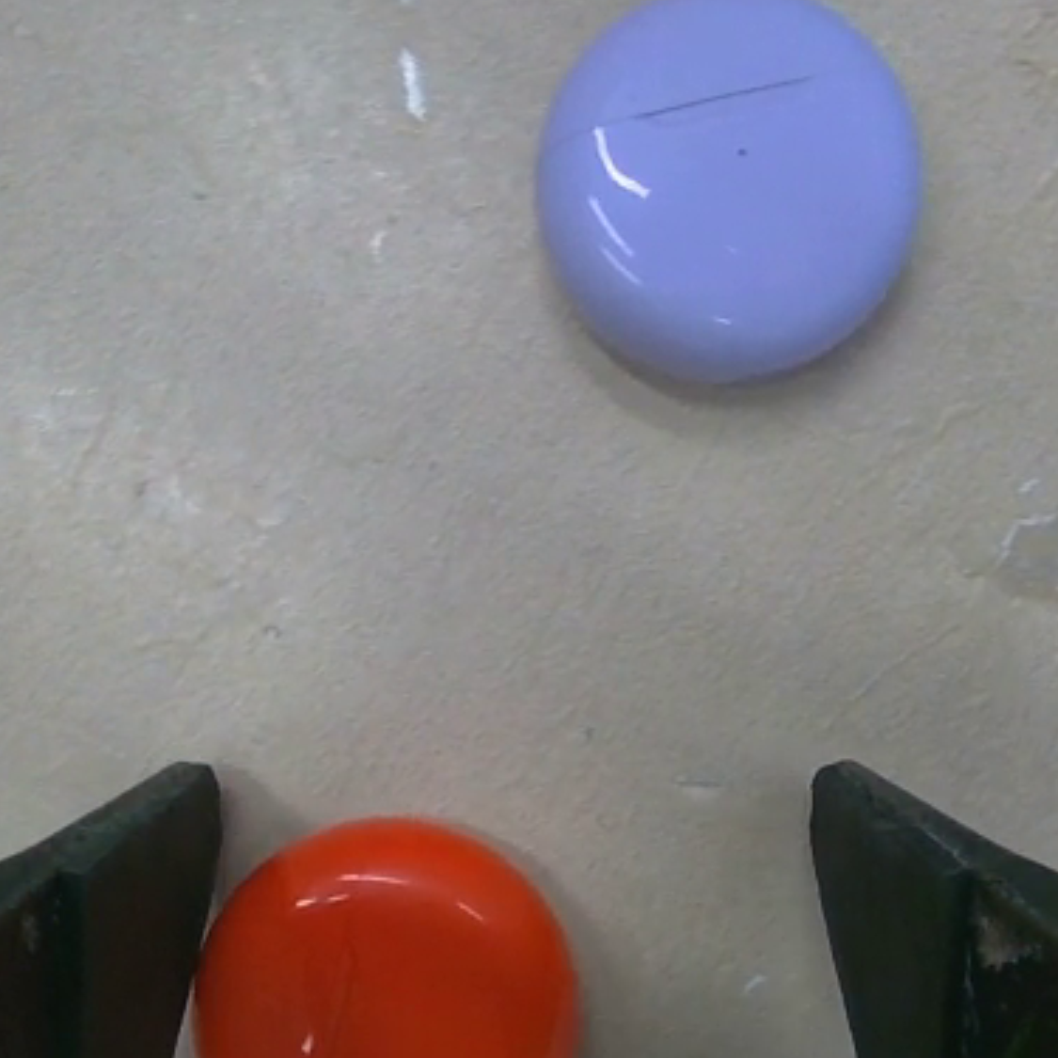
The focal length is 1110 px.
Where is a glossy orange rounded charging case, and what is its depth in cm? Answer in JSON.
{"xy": [382, 994], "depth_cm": 13.2}
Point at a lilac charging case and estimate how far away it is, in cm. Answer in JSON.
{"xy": [726, 159], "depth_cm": 13.5}
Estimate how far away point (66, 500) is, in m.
0.154
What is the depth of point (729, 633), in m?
0.155
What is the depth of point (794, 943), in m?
0.156
